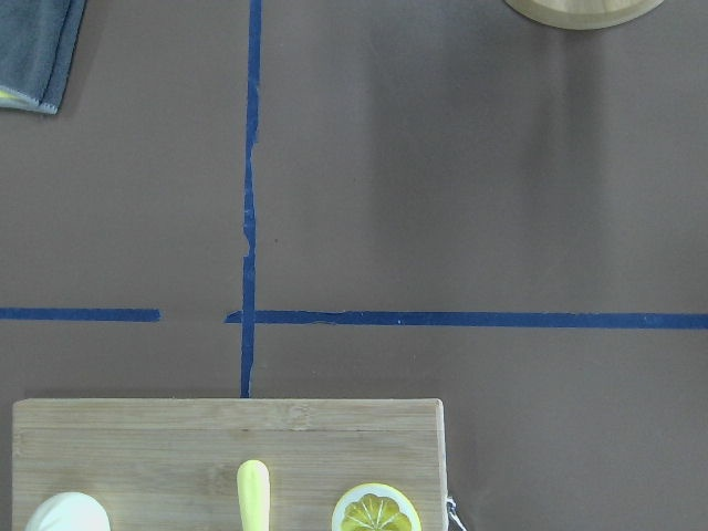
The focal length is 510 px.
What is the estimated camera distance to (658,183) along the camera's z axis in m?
0.342

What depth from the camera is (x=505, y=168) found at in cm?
35.9

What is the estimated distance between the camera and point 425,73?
37.2 cm

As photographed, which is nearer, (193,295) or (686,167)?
(686,167)

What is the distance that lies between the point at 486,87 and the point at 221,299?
0.249 m

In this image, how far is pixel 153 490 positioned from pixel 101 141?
0.275 meters

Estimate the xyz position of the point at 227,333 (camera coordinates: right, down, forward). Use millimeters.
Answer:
(-97, 53, 388)

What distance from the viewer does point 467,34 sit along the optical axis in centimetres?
36.9

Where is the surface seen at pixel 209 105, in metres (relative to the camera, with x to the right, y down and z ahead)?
(-0.114, -0.124, 0.400)

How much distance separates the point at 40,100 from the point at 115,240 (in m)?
0.131

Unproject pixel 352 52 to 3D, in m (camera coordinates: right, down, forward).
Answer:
(-0.002, -0.158, 0.383)

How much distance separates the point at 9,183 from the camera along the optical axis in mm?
428

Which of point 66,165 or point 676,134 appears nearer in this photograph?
point 676,134

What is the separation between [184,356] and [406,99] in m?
0.256

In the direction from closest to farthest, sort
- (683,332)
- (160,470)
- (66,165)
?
(683,332) < (160,470) < (66,165)

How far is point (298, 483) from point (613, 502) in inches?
8.28

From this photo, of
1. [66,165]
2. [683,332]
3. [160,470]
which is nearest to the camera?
[683,332]

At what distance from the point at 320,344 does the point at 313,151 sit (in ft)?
0.473

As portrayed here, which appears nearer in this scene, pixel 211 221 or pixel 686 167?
pixel 686 167

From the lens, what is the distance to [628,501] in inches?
13.16

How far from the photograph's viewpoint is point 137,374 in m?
0.399

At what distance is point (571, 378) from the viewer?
1.130 ft

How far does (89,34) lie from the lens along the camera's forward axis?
42.2 cm
